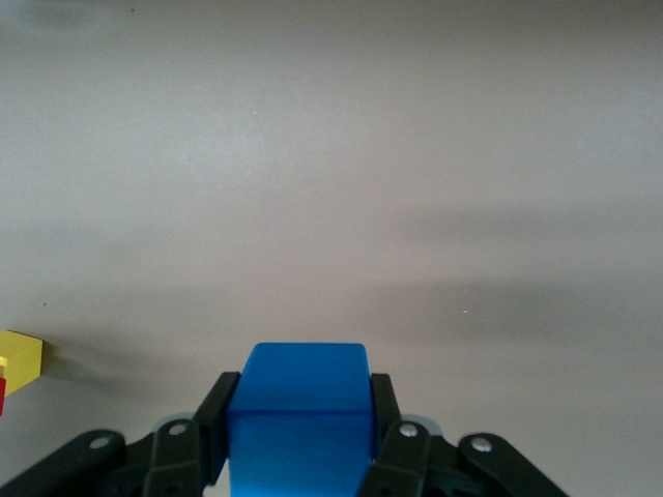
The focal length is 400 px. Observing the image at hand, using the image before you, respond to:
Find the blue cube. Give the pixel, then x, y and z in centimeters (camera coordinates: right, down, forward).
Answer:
[300, 418], at (-1.1, 5.5, 13.0)

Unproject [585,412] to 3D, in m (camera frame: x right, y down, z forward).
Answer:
(0.265, 0.171, 0.418)

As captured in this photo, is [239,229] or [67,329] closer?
[239,229]

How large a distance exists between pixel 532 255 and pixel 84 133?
0.474 meters

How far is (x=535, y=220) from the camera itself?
1.266 ft

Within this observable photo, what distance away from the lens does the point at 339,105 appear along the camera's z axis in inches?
15.10

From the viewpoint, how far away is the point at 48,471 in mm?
97

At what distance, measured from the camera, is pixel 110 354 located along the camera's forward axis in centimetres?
46.3

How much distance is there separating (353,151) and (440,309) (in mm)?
182

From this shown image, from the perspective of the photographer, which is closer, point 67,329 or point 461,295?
point 461,295

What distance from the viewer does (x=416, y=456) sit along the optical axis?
0.104m

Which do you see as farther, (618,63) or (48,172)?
(48,172)

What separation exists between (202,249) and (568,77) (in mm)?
390

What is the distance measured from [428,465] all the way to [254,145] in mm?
351

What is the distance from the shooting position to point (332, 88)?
1.251 ft

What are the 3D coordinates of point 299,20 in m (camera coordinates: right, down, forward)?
(-0.032, -0.215, 0.372)

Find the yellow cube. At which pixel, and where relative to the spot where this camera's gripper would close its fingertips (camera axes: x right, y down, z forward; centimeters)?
(19, 359), offset (-33.8, 6.2, 27.6)

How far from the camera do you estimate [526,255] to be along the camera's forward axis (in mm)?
393

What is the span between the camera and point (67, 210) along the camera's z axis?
1.421 ft
